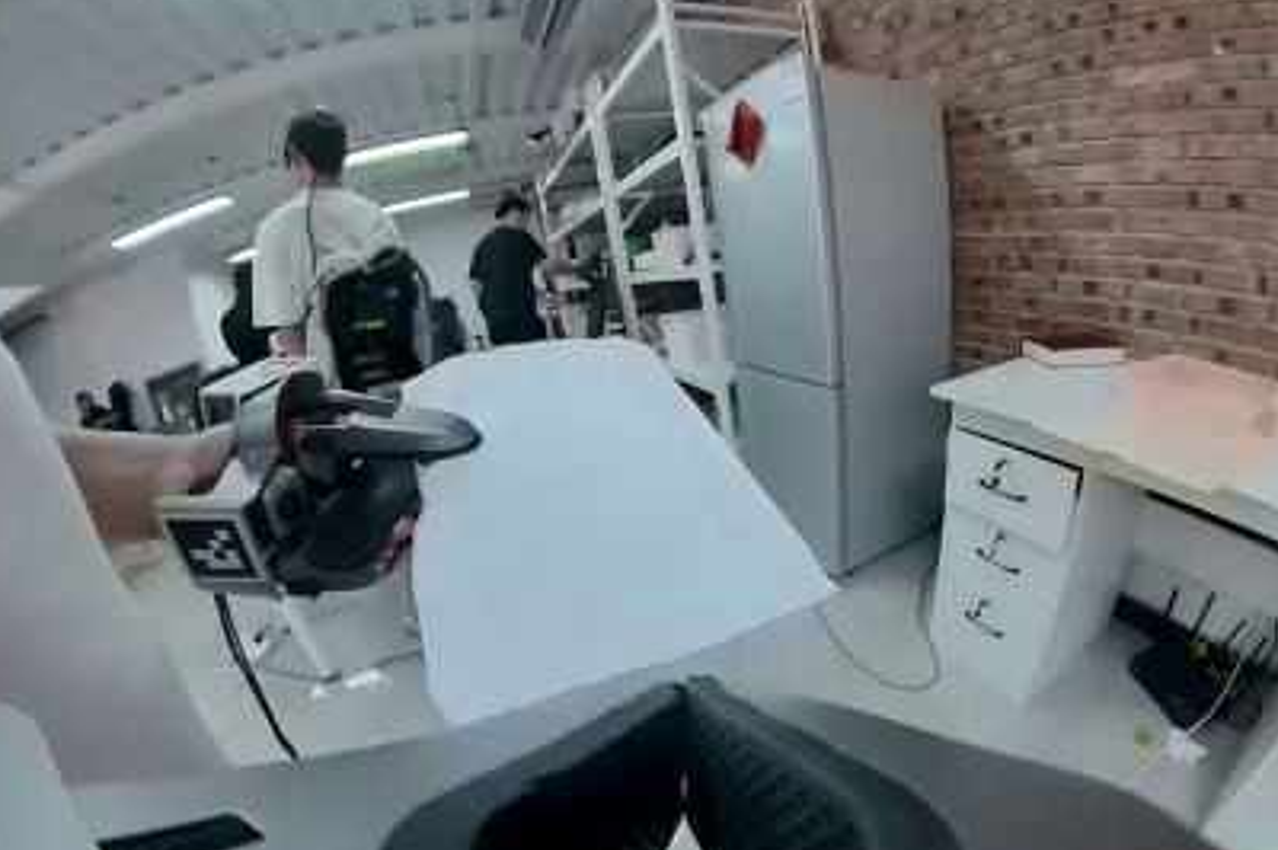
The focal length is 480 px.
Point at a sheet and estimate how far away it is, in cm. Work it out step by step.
Position in the image: (583, 503)
Endpoints: (411, 556), (739, 458)
Apparent size = √((739 - 411)² + (556 - 458)²) = 342 px
Physical size ≈ 19.9 cm
Depth = focal length × physical size / apparent size = 480 × 19.9 / 342 = 27.9 cm
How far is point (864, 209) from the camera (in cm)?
122.3
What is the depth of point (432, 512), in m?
0.261
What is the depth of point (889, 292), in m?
1.340
